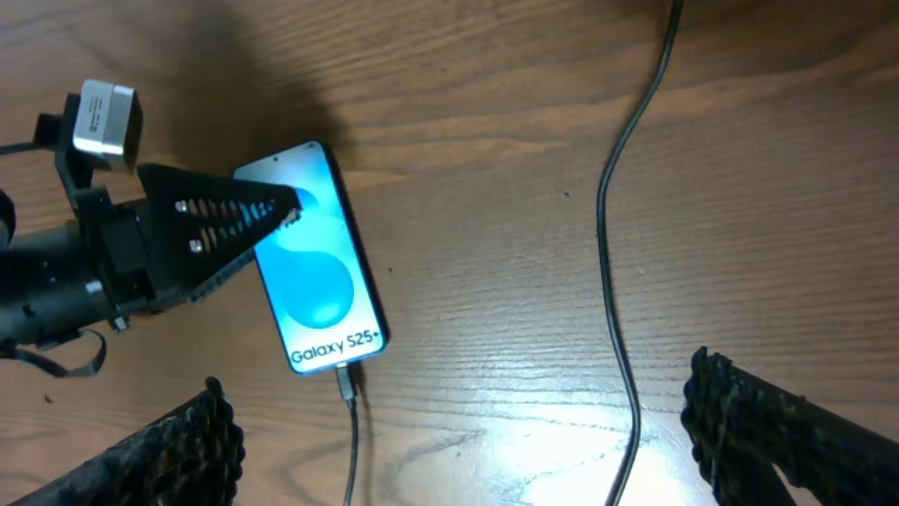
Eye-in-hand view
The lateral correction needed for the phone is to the left.
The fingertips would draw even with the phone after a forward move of 21.9 centimetres.
